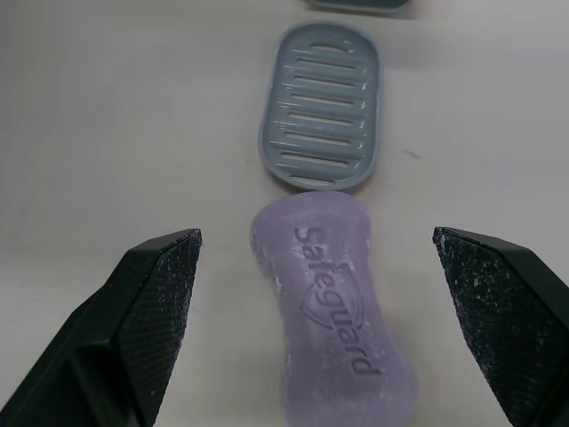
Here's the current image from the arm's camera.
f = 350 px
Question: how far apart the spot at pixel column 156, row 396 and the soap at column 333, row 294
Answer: About 6.7 centimeters apart.

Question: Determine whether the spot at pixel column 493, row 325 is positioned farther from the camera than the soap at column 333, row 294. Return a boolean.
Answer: False

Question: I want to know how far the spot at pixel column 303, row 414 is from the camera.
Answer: About 11.3 centimeters from the camera.

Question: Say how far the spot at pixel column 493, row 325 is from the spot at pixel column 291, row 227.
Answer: About 7.3 centimeters.

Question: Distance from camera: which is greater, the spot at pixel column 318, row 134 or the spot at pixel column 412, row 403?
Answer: That would be the spot at pixel column 318, row 134.

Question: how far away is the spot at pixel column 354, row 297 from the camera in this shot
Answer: It's 12.1 centimeters away.

